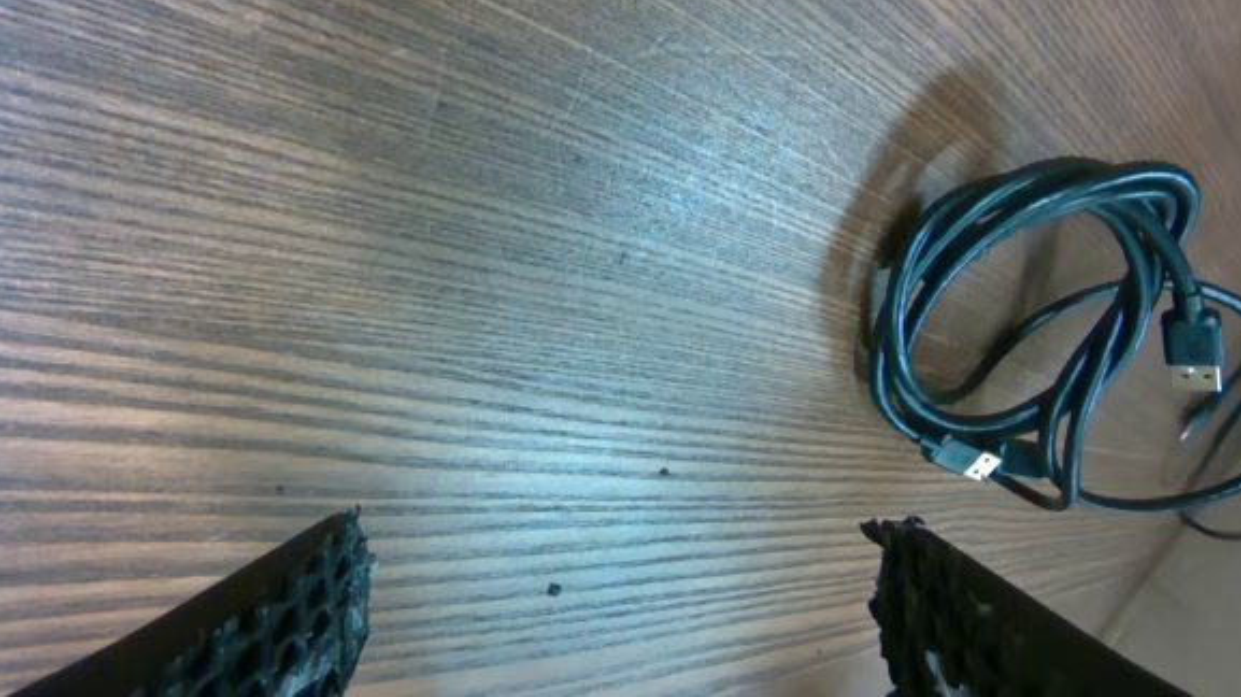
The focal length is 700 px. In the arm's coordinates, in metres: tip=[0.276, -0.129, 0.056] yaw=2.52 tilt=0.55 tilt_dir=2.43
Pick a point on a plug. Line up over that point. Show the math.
Plug: pixel (1192, 338)
Where the gripper would land: (456, 327)
Gap right in the image ≈ 0.212 m
Gap up in the image ≈ -0.035 m
Image right, in the arm's axes = (cos(yaw), sin(yaw)) = (cos(2.52), sin(2.52)) = (-0.813, 0.582)
Image up, in the arm's axes = (-sin(yaw), cos(yaw)) = (-0.582, -0.813)
Move = gap right × image right + gap up × image up = 0.212 × (-0.813, 0.582) + (-0.035) × (-0.582, -0.813) = (-0.152, 0.152) m
Target = tip + move = (0.276, -0.129) + (-0.152, 0.152) = (0.124, 0.023) m
Length of the move = √((-0.152)² + 0.152²) = 0.215 m
Lined up before the move (within 0.02 m)? 0.215 ≥ 0.02, so no
